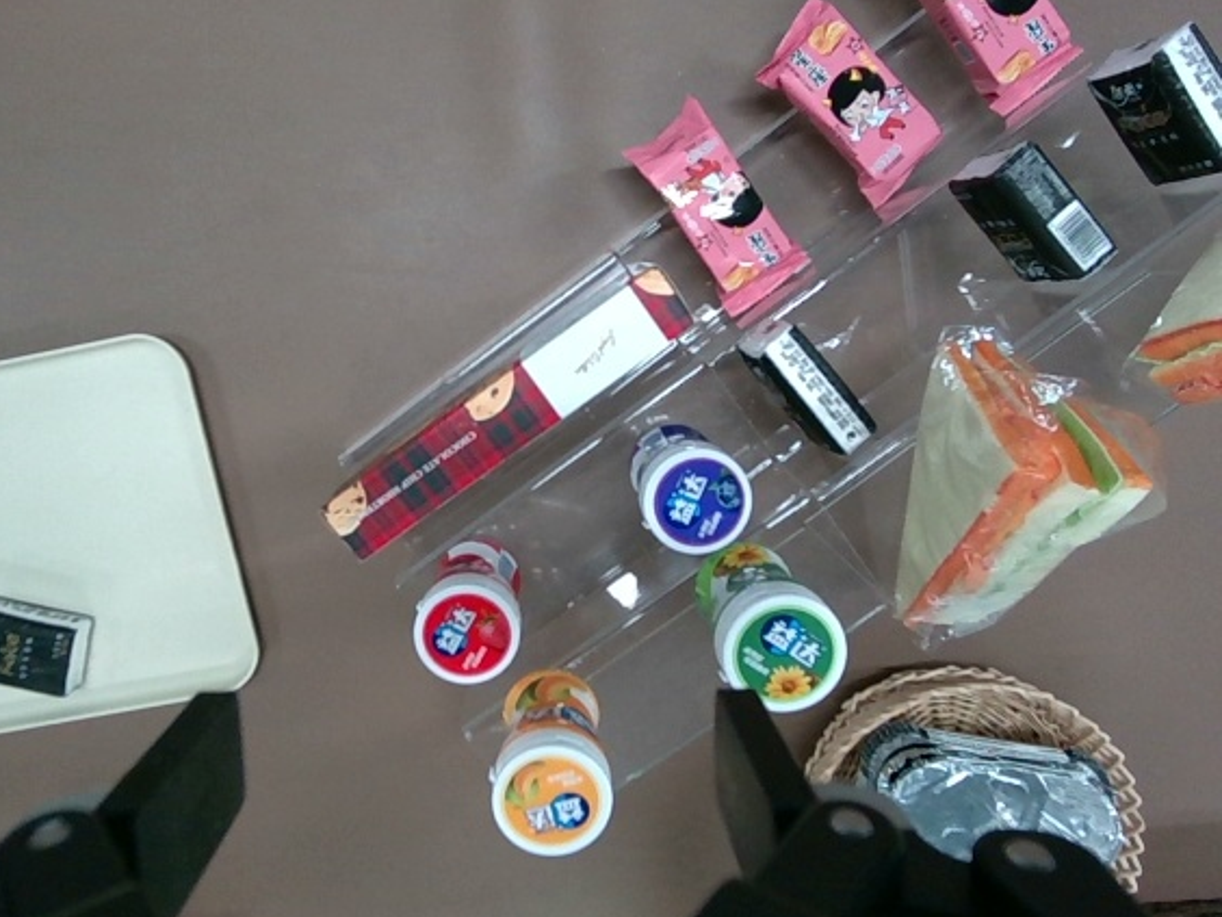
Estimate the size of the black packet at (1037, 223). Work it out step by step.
Physical span ≈ 7.9 cm
Endpoints: (985, 156), (1080, 277)
Span in the image = √((1080 − 985)² + (277 − 156)²) = 154 px
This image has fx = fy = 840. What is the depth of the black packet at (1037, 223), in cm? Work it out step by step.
Depth = focal length × physical span ÷ span in the image = 840 × 7.9 ÷ 154 = 43.1 cm
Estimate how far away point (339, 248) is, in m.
0.569
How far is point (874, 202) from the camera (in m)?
0.512
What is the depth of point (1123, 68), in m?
0.433
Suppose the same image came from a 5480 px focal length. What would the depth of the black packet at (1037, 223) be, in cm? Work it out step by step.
Depth = focal length × physical span ÷ span in the image = 5480 × 7.9 ÷ 154 = 281.1 cm
